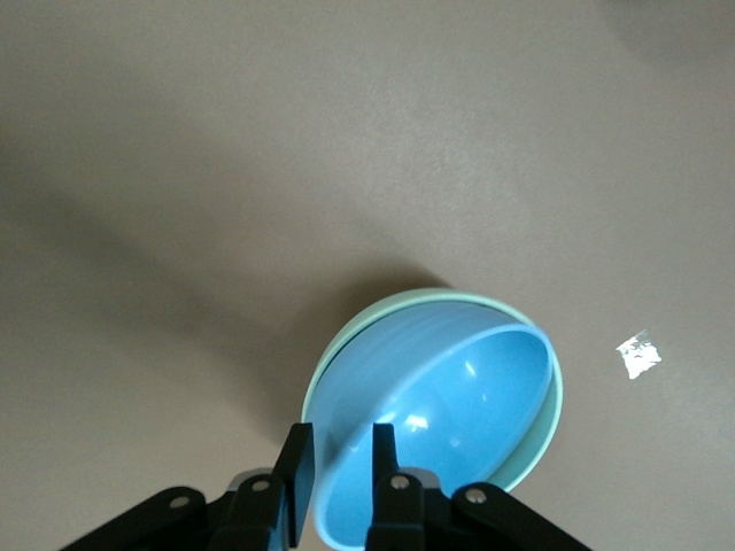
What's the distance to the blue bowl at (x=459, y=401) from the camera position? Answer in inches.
9.9 inches.
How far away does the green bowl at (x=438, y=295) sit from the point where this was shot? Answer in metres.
0.214 metres.
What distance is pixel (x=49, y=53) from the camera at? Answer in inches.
7.9 inches.
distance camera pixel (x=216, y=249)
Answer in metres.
0.237 metres.
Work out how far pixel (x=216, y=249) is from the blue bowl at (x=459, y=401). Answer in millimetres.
159 millimetres.
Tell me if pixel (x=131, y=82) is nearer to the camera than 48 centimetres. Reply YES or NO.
YES.
